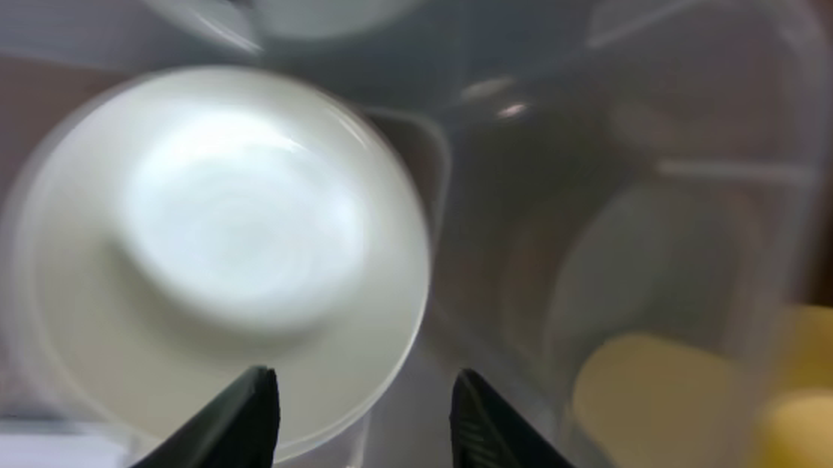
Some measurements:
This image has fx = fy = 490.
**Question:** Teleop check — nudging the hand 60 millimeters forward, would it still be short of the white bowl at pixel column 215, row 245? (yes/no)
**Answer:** Yes

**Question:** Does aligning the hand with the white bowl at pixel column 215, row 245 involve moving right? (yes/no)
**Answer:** No

